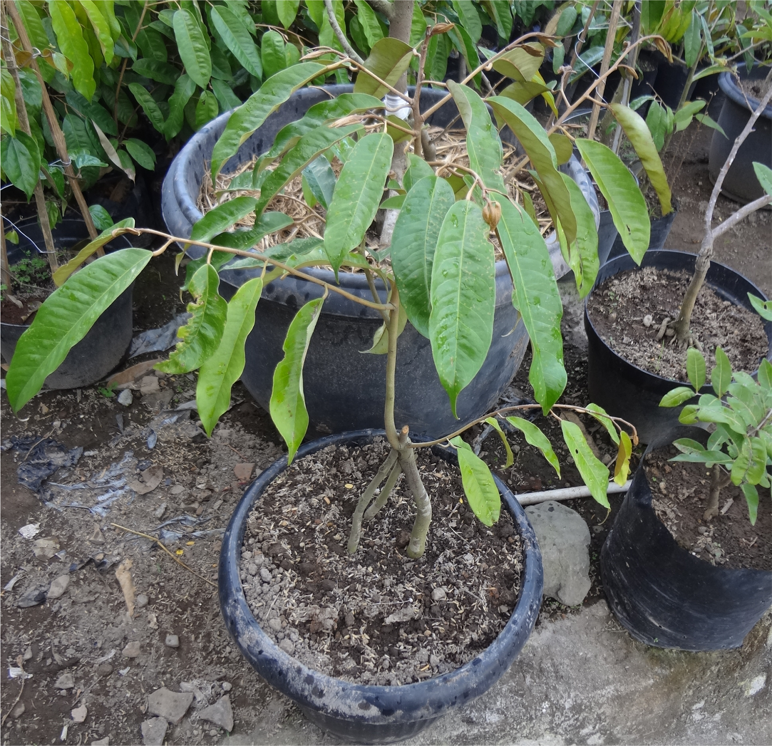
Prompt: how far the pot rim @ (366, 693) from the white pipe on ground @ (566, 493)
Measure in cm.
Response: That's roughly 51.5cm.

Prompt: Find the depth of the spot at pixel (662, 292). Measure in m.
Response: Estimated at 1.401m.

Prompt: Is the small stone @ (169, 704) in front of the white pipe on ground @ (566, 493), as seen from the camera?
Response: yep

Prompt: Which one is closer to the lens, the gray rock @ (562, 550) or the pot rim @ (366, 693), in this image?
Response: That would be the pot rim.

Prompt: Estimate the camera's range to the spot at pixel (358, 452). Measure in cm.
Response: It's about 105.3cm away.

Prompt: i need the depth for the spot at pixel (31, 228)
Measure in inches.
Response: 56.1in or so.

